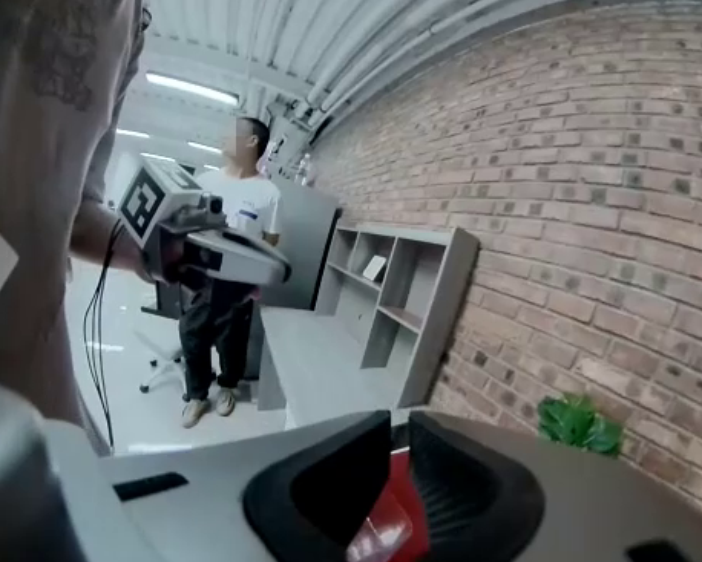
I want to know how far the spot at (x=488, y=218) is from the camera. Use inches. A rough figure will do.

Maybe 26 inches.

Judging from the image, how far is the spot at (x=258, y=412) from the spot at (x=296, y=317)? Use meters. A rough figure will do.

It comes to 0.71 meters.

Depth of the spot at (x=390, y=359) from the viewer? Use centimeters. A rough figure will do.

About 95 centimeters.

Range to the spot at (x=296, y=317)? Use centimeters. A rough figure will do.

It's roughly 131 centimeters from the lens.

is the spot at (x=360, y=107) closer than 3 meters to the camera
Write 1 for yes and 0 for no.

1

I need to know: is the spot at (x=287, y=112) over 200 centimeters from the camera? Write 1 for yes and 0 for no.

1

